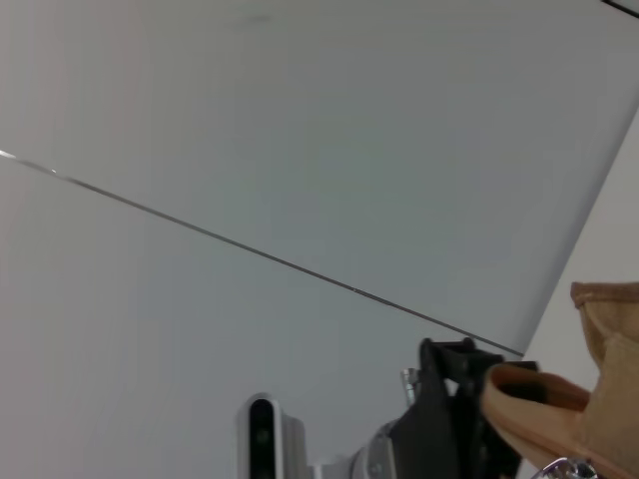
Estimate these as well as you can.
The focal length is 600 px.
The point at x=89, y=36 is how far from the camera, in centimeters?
62.0

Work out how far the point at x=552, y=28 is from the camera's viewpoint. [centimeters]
65.3

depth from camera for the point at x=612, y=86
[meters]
0.667

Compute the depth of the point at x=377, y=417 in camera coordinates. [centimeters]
70.7

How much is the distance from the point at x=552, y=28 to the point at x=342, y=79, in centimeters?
23.1

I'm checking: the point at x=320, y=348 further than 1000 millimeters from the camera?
No.

